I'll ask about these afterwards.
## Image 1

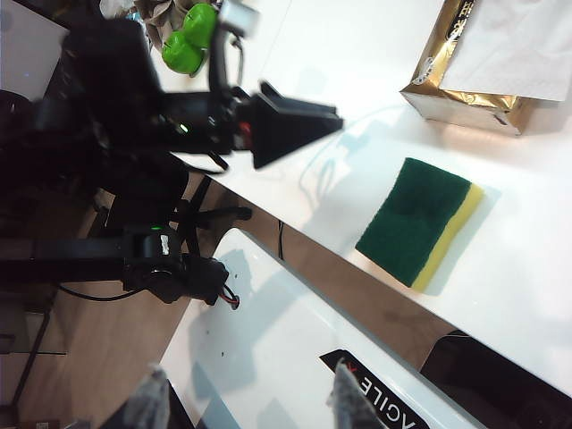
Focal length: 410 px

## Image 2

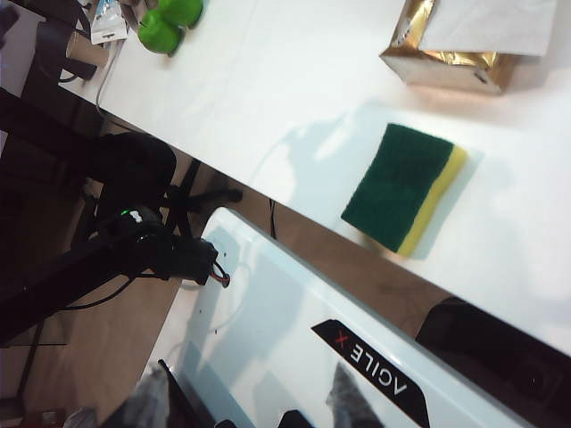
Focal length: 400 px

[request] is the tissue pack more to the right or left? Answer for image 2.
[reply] Right.
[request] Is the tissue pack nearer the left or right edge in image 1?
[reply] Right.
